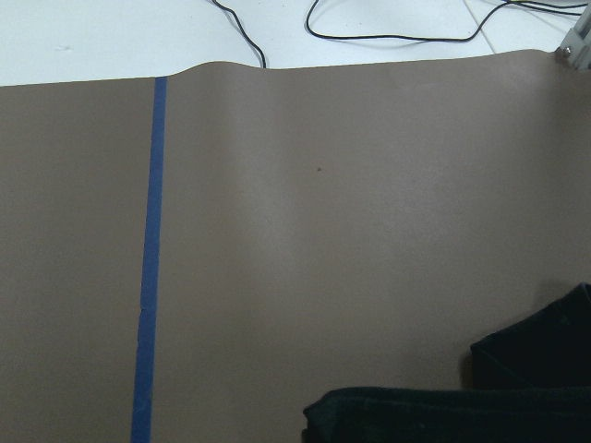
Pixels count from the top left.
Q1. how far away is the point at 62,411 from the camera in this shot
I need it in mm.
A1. I'd estimate 230 millimeters.

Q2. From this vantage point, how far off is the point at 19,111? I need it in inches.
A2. Somewhere near 13.7 inches.

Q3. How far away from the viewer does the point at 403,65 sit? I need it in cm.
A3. Close to 39.0 centimeters.

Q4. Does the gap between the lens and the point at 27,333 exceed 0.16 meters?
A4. Yes

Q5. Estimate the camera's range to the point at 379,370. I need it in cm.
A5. The depth is 24.6 centimeters.

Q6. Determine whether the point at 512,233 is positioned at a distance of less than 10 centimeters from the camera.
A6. No

